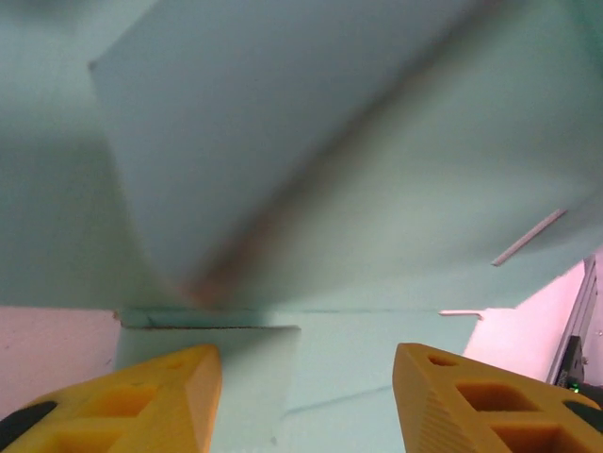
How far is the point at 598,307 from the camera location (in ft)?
2.06

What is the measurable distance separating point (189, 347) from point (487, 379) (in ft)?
0.21

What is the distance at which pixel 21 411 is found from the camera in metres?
0.06

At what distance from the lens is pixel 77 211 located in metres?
0.08

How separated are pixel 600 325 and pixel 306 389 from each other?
0.74 metres

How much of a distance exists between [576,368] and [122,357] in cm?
59.2

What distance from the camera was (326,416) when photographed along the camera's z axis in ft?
0.47

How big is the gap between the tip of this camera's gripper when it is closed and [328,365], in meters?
0.05

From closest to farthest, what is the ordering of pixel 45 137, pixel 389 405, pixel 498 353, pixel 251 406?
pixel 45 137 → pixel 251 406 → pixel 389 405 → pixel 498 353

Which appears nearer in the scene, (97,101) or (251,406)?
(97,101)

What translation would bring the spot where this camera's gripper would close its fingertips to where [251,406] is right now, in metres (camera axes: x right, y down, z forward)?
(-0.017, 0.021, 0.020)

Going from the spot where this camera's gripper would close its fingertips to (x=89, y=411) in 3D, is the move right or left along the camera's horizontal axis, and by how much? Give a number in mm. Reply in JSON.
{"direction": "left", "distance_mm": 38}

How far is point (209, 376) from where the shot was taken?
8.5cm

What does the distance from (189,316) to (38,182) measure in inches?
1.88

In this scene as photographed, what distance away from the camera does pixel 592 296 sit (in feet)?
1.98

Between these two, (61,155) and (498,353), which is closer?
(61,155)

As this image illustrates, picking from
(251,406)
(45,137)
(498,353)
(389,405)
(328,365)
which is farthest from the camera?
(498,353)

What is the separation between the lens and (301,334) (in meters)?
0.12

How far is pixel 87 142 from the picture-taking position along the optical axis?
7.7 centimetres

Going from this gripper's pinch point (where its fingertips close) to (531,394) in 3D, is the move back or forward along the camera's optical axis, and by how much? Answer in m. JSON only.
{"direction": "back", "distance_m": 0.028}

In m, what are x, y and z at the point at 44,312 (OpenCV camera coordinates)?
(-0.056, 0.019, 0.080)

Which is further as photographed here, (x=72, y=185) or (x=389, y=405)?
(x=389, y=405)

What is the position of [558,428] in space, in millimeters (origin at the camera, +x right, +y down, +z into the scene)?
(40, 31, 57)

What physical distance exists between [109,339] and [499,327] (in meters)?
0.29

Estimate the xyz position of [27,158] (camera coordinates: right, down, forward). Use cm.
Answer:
(-5.4, -1.4, 7.3)

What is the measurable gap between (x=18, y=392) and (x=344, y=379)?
0.10 metres

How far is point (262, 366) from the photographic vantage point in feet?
0.37
